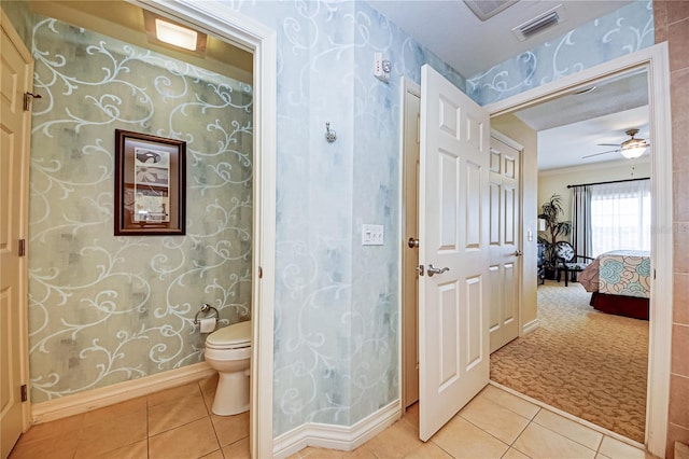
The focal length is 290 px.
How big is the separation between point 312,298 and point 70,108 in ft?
6.13

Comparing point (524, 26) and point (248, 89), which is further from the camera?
point (248, 89)

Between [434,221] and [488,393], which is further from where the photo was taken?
[488,393]

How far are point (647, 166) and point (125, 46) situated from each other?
805cm

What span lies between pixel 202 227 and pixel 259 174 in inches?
44.6

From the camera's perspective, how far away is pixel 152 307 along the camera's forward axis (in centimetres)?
202

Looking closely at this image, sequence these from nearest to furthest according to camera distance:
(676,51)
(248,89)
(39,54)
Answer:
1. (676,51)
2. (39,54)
3. (248,89)

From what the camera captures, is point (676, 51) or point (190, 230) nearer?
point (676, 51)

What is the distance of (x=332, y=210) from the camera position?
4.89ft

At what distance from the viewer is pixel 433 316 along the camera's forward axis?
4.99ft

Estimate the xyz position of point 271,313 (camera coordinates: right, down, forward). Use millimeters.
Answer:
(-340, 391, 1367)

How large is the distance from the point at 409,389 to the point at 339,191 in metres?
1.31

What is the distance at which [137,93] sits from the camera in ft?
6.45

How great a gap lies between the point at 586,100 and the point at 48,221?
411cm

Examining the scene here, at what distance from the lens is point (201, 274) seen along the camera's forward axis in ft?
7.27

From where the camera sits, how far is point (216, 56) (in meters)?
2.08

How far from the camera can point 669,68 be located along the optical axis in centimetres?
141

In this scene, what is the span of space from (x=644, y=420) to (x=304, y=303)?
2099mm

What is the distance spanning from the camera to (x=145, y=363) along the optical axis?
78.2 inches

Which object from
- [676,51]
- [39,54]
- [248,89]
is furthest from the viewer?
[248,89]

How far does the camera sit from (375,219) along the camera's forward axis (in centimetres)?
157

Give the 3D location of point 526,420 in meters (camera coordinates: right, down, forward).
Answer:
(1.07, 1.12, 1.71)

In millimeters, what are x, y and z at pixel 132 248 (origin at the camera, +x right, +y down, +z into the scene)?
(-1416, 126, 1955)
